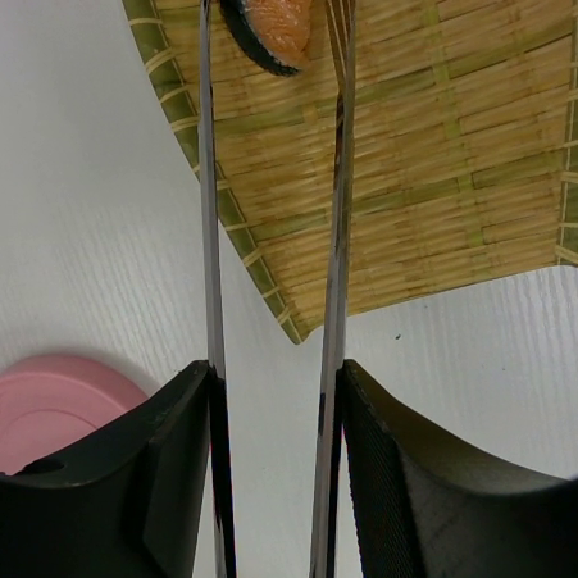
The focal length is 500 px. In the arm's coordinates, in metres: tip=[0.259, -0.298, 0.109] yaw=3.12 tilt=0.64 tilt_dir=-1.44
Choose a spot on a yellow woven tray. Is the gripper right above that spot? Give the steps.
Yellow woven tray: at (490, 114)
Spot straight below the gripper: (293, 316)
Offset right in the image: about 0.075 m
Offset up in the image: about 0.080 m
Image right, in the arm's axes = (cos(yaw), sin(yaw)) = (cos(3.12), sin(3.12)) = (-1.000, 0.022)
Image up, in the arm's axes = (-sin(yaw), cos(yaw)) = (-0.022, -1.000)
Move = offset right * image right + offset up * image up = 0.075 * (-1.000, 0.022) + 0.080 * (-0.022, -1.000) = (-0.077, -0.078) m
Target = tip + move = (0.259, -0.298) + (-0.077, -0.078) = (0.182, -0.376) m
Length of the move = sqrt((-0.077)^2 + (-0.078)^2) = 0.110 m
Lined up (within 0.02 m)? 0.110 >= 0.02, so no
